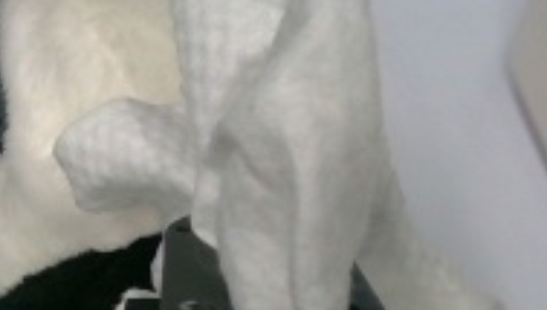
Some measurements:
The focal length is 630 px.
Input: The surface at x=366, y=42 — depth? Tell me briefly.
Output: 2.9 inches.
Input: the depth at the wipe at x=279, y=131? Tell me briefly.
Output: Close to 2.8 inches.
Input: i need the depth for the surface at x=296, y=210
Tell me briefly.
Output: I'd say 2.8 inches.
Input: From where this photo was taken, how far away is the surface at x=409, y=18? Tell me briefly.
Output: That's 12.8 inches.
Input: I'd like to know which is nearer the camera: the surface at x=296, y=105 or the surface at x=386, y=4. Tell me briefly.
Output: The surface at x=296, y=105, it seems.
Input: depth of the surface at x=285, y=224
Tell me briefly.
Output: Looks like 3.0 inches.
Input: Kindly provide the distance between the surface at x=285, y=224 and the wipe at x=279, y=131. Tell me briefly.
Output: My estimate is 0.5 inches.
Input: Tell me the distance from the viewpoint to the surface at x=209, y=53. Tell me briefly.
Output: It's about 3.3 inches away.
